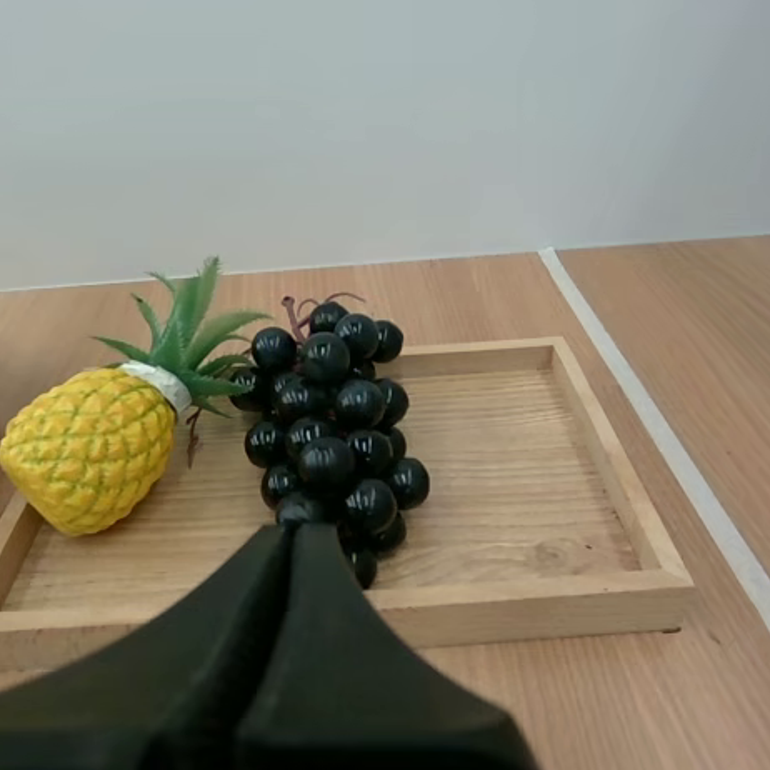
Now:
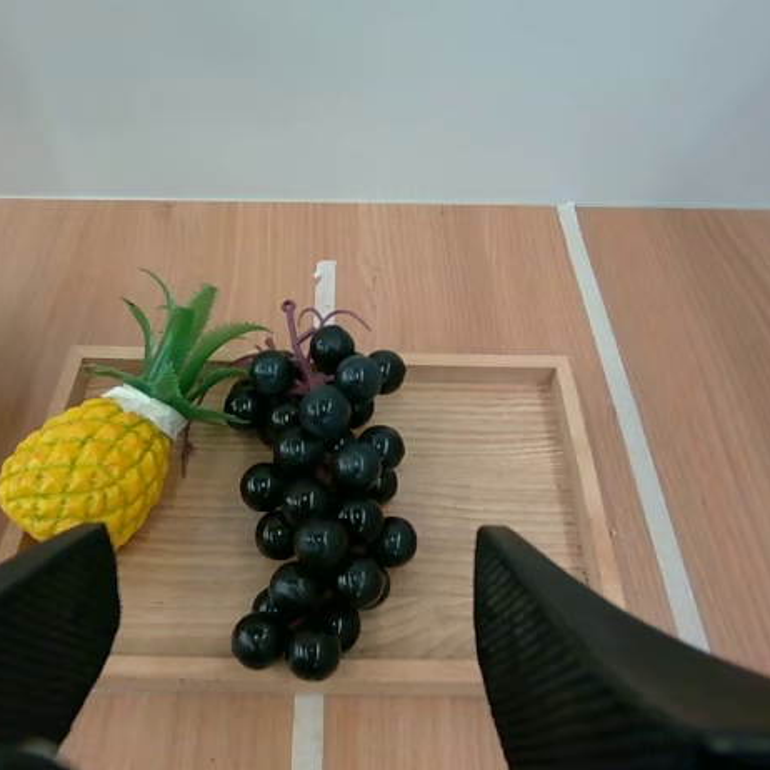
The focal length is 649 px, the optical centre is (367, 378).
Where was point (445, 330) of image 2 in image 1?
[444, 344]
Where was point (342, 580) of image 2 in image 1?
[351, 502]
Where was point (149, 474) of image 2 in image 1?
[152, 431]
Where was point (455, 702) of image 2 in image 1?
[492, 648]
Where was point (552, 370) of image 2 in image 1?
[550, 349]
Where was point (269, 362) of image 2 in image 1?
[270, 336]
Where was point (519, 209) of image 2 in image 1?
[502, 256]
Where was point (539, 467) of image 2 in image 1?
[550, 431]
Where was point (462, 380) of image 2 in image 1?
[463, 371]
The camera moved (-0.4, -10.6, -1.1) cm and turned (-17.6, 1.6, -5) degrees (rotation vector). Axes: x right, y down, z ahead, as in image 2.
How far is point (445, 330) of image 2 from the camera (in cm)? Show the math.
Match in image 1: (444, 344)
Lens distortion: small
Without the rotation = (444, 344) rotated by (17.6, -1.6, 5) degrees = (442, 142)
Parallax in y = 142 - 330 = -188 px
Pixels from centre = 142 - 378 = -236 px
Depth = (focal length · move down - pixels from centre · move ahead) / parallax = (649 · (-10.6) - (-236) · (-1.1)) / (-188) = (-6879.4 - 259.6) / (-188) = -7139 / (-188) = 38.0 cm
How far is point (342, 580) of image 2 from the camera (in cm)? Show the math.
Match in image 1: (351, 502)
Lens distortion: small
Without the rotation = (351, 502) rotated by (17.6, -1.6, 5) degrees = (331, 298)
Parallax in y = 298 - 580 = -282 px
Pixels from centre = 298 - 378 = -80 px
Depth = (focal length · move down - pixels from centre · move ahead) / parallax = (649 · (-10.6) - (-80) · (-1.1)) / (-282) = (-6879.4 - 88) / (-282) = -6967.4 / (-282) = 24.7 cm
